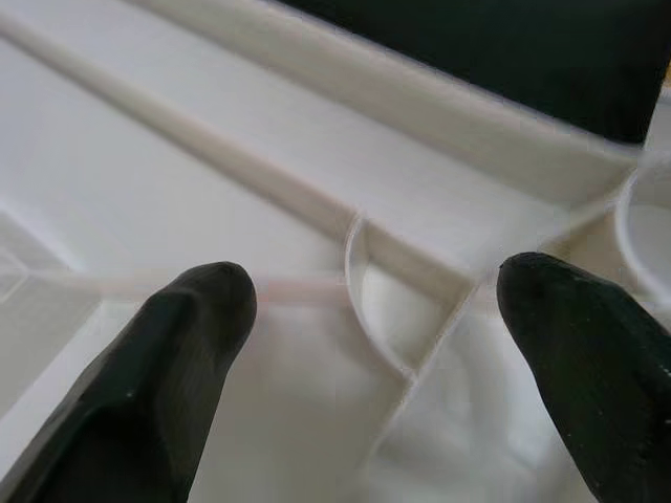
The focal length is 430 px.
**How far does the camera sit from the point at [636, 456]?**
~6.1cm

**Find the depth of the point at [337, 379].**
~11.7cm

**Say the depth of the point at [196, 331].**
~7.1cm

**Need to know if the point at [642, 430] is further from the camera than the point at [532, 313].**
nope

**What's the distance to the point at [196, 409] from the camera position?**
~7.2cm

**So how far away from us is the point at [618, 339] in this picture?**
~6.3cm

